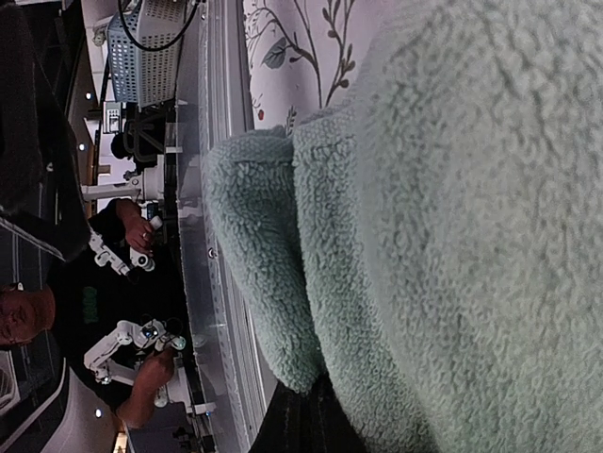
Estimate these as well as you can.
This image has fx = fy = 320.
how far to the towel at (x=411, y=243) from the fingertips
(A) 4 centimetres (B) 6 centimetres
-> (B)
